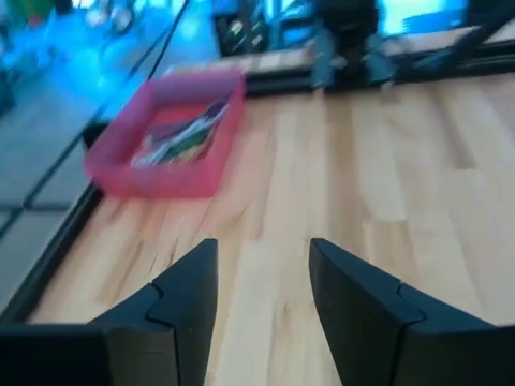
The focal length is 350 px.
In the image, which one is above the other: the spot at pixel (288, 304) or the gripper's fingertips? the gripper's fingertips
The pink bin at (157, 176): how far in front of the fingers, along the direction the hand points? ~328 mm
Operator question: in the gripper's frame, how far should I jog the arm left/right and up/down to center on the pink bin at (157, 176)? 109 mm left; 72 mm down
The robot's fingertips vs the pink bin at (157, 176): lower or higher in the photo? lower
